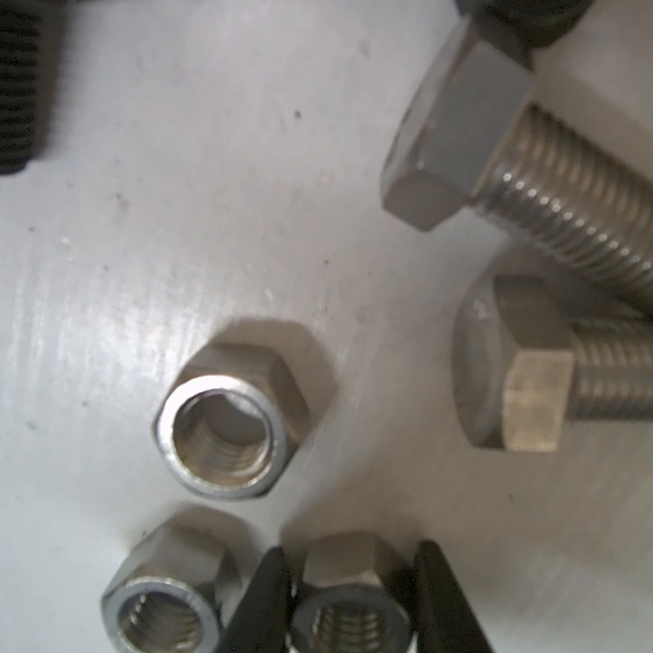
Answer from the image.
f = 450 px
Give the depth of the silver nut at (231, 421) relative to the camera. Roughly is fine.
0.09 m
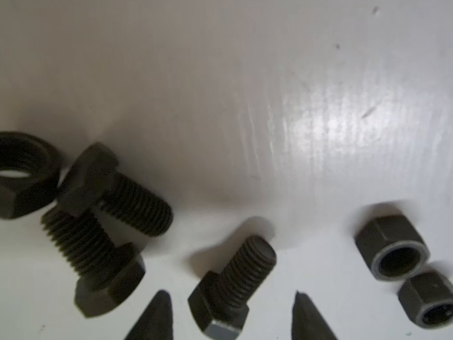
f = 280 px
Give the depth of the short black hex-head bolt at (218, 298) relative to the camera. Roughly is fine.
0.10 m
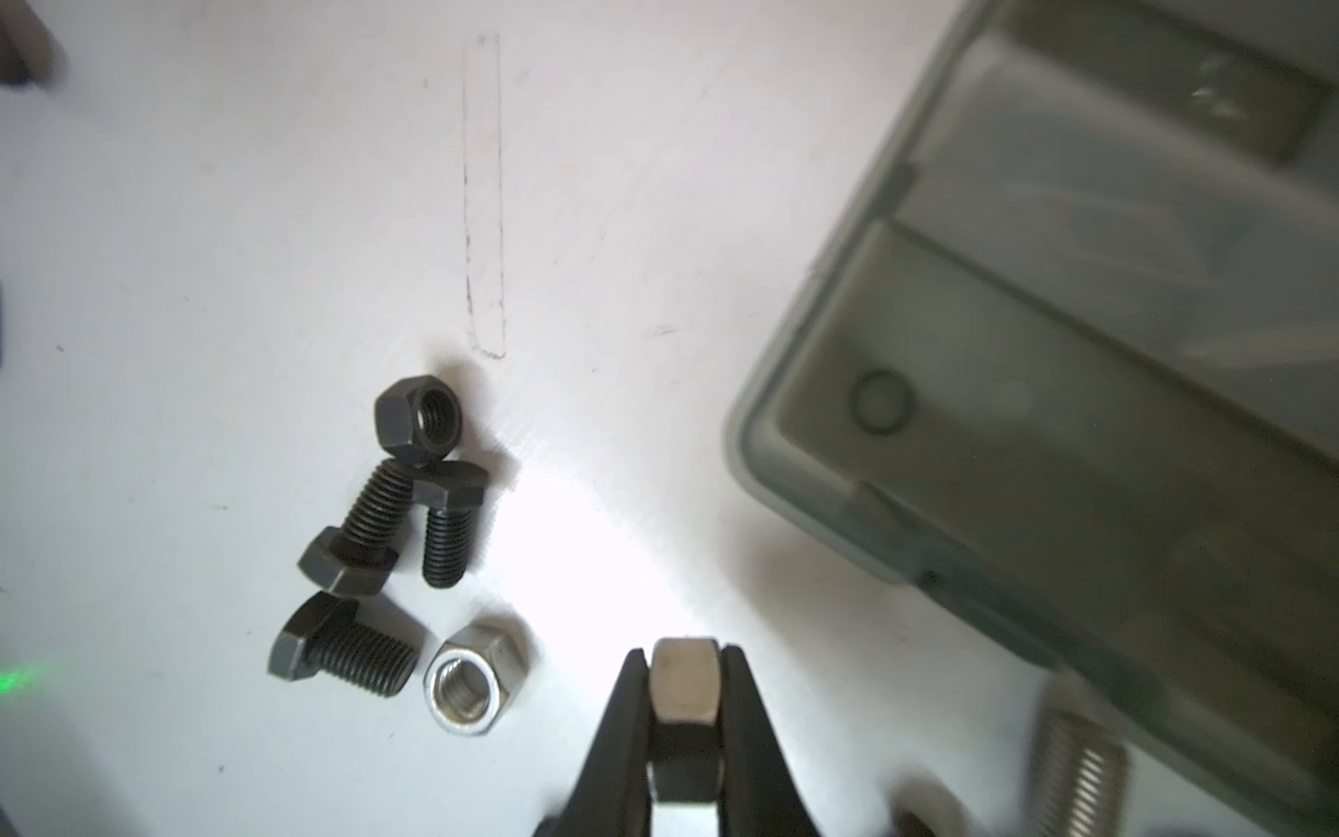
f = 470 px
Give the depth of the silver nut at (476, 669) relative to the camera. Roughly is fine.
0.14 m
